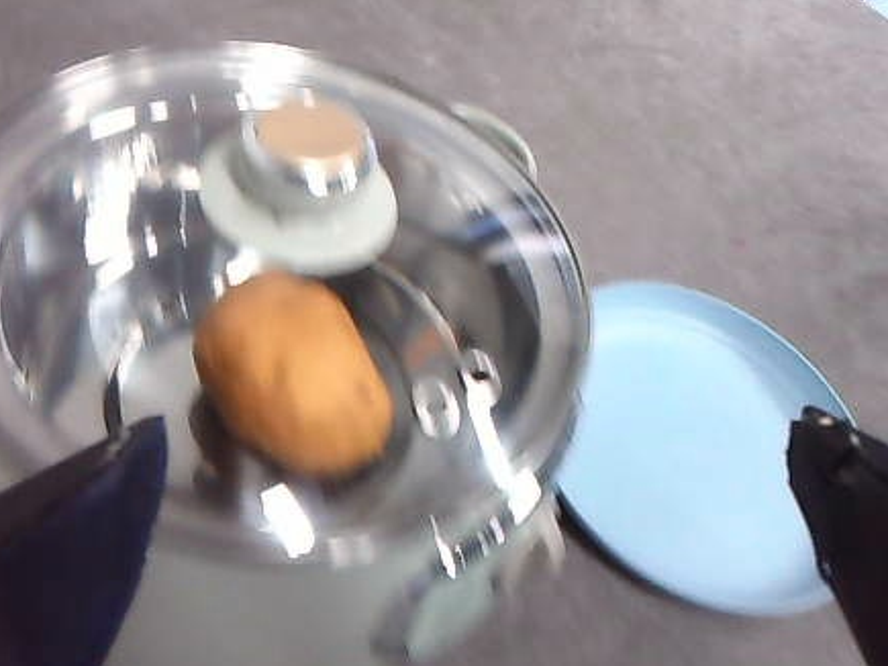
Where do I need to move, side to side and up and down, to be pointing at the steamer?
Left by 2.9 inches, down by 6.2 inches

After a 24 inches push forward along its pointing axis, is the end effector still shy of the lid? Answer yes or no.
No

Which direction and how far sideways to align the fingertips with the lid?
Left by 6.5 inches

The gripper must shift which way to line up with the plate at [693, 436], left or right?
Right

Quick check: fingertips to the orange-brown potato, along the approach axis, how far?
8.4 inches

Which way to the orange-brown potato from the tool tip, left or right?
Left

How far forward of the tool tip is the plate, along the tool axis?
13.5 inches

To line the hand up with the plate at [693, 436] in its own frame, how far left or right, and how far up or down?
Right by 4.7 inches, down by 8.3 inches

